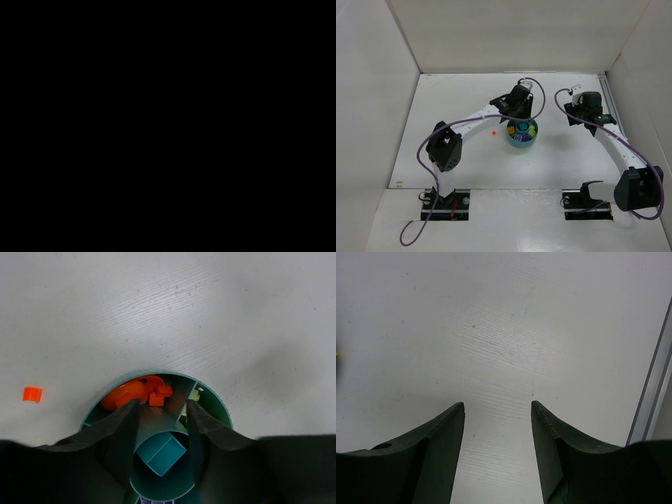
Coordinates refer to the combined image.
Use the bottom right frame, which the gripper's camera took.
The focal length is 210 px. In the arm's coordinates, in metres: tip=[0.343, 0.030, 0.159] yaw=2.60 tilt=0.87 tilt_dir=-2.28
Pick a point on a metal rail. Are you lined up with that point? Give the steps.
Metal rail: at (655, 384)
Spot straight below the gripper: (482, 392)
Offset right in the picture ~ 0.290 m
Offset up in the picture ~ 0.004 m
Picture right, in the arm's axes = (cos(yaw), sin(yaw)) = (cos(2.60), sin(2.60)) = (-0.857, 0.516)
Picture up, in the arm's axes = (-sin(yaw), cos(yaw)) = (-0.516, -0.857)
Move = offset right * picture right + offset up * picture up = 0.290 * (-0.857, 0.516) + 0.004 * (-0.516, -0.857) = (-0.251, 0.146) m
Target = tip + move = (0.343, 0.030) + (-0.251, 0.146) = (0.092, 0.176) m
Distance to move = sqrt((-0.251)**2 + 0.146**2) = 0.290 m
Lined up (within 0.02 m)? 0.290 >= 0.02, so no
